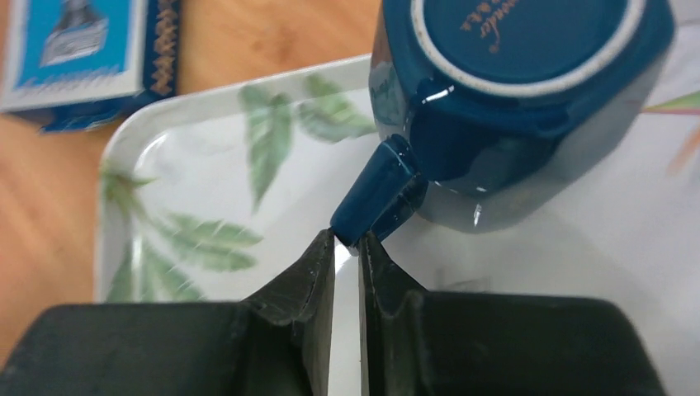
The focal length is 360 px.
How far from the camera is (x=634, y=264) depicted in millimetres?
159

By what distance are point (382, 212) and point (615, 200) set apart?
11.9 cm

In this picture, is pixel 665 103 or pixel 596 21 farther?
pixel 665 103

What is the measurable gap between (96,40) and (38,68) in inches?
1.86

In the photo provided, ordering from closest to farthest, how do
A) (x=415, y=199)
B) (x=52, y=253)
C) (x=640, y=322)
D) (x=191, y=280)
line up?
(x=415, y=199)
(x=640, y=322)
(x=191, y=280)
(x=52, y=253)

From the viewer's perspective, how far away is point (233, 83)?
231mm

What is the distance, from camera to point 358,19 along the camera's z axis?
8.51 inches

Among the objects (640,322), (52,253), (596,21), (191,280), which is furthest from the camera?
(52,253)

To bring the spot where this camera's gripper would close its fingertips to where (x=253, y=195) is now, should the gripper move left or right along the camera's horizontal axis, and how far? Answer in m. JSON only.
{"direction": "left", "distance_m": 0.049}

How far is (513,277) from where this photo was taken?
0.558 feet

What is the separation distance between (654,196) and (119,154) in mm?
300

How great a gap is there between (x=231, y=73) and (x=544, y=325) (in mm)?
240

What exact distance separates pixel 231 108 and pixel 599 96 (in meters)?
0.197

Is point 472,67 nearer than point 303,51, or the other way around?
point 472,67

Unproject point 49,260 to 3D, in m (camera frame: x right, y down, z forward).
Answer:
(-0.210, 0.046, 0.248)

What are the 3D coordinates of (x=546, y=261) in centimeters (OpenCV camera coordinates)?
(9.5, 3.1, 16.8)

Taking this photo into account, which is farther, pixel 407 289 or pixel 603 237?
pixel 603 237

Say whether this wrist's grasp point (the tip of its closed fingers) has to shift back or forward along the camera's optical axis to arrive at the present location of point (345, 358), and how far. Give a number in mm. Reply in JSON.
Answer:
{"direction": "forward", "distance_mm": 35}

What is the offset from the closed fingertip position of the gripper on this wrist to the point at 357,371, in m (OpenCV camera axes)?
(0.012, 0.073, 0.033)

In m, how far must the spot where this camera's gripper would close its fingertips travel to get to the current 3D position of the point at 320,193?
0.055

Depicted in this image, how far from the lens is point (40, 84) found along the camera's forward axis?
0.229 m

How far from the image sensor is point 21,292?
250 millimetres

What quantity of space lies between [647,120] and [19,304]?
1.314ft

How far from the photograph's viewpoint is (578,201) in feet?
0.551

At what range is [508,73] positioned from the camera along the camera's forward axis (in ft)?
0.230

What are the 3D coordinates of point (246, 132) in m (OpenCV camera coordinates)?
(-0.062, -0.039, 0.219)

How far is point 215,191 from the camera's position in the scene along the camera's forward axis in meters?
0.218
